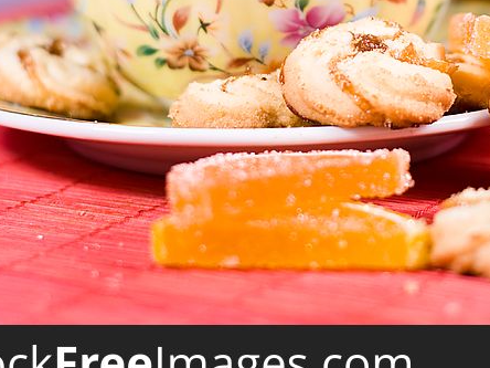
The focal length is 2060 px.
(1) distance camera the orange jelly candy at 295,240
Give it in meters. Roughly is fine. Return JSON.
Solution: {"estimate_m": 0.40}
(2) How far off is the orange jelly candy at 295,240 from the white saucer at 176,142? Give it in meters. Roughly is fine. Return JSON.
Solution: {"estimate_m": 0.04}
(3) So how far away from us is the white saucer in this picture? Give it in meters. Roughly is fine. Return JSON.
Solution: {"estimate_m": 0.42}
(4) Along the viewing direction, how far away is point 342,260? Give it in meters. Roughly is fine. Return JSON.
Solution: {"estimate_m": 0.40}
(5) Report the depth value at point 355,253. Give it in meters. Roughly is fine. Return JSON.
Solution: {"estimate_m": 0.40}
